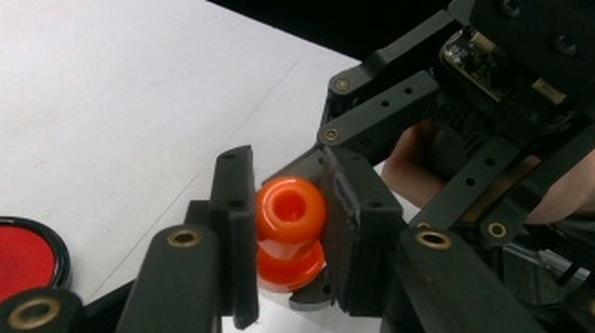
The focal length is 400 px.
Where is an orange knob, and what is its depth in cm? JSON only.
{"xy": [290, 202], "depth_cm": 10.4}
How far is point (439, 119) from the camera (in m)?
0.152
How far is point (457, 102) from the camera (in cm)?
14.4
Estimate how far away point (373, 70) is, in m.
0.144
